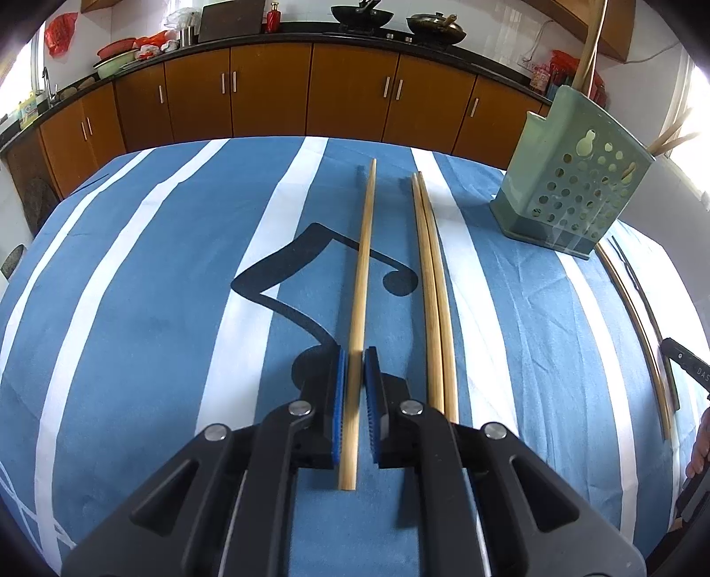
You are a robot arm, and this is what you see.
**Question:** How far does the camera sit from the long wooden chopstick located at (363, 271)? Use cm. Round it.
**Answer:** About 16 cm.

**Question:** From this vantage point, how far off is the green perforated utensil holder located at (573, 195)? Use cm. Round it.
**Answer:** Estimated at 16 cm.

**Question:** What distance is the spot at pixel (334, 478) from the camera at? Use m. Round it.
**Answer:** Somewhere near 0.09 m.

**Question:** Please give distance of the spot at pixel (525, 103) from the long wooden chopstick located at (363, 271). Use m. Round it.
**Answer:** Best guess: 1.49 m.

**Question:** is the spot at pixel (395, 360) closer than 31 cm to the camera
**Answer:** Yes

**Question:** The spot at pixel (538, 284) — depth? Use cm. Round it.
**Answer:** I'd estimate 18 cm.

